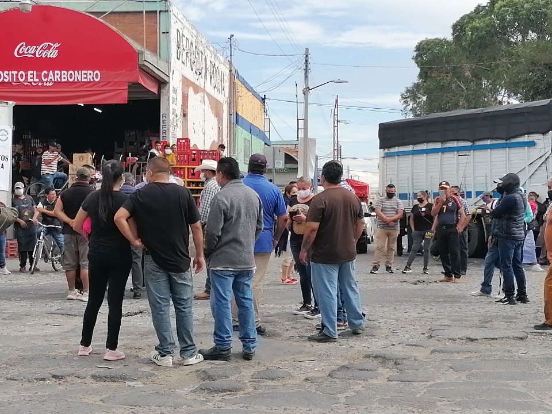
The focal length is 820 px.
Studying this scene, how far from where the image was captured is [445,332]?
8.60 m

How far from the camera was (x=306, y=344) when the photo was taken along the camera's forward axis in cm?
799

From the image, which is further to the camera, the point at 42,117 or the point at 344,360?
the point at 42,117

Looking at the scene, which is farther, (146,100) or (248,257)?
(146,100)

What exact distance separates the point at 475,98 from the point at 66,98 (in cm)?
2943

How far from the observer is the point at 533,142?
18084 millimetres

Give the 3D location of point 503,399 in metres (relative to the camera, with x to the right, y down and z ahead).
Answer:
(1.59, 1.34, 5.76)

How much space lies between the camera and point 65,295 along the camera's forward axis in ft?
38.5

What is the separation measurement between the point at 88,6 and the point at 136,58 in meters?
4.76

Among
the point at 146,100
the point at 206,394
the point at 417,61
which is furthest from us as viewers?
the point at 417,61

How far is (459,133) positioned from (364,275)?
5796 mm

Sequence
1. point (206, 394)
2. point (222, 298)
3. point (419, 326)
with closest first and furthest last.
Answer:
point (206, 394) < point (222, 298) < point (419, 326)

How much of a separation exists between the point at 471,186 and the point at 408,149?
7.97 feet

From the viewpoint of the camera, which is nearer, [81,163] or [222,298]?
[222,298]

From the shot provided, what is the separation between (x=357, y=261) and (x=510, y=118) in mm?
4722

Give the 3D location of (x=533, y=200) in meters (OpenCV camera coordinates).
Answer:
(5.41, -0.14, 17.42)

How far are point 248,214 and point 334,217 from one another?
1.23 m

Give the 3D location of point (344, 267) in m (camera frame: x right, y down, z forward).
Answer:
(0.69, 0.61, 8.37)

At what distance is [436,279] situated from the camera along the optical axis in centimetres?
1459

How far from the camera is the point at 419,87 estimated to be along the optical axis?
48.1 m

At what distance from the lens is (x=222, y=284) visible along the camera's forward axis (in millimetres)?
7081

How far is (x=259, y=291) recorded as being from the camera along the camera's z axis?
8397mm

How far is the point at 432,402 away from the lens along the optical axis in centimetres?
575
